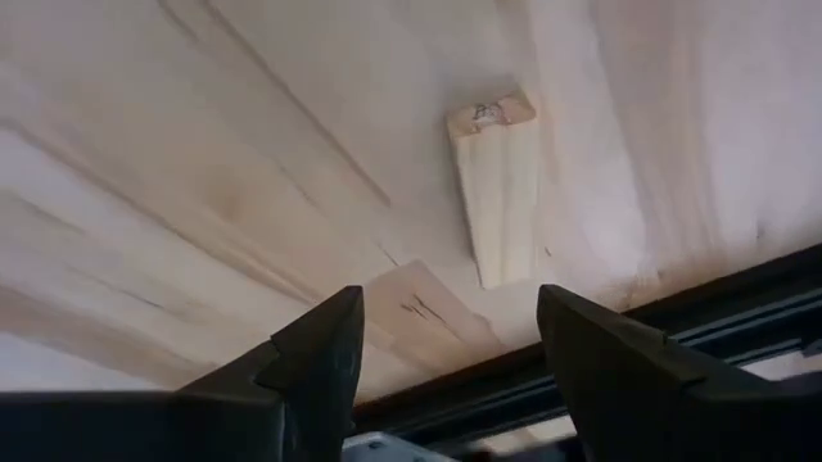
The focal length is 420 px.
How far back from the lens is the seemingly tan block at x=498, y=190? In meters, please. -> 0.134
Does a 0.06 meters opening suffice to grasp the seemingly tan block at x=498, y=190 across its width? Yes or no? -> yes
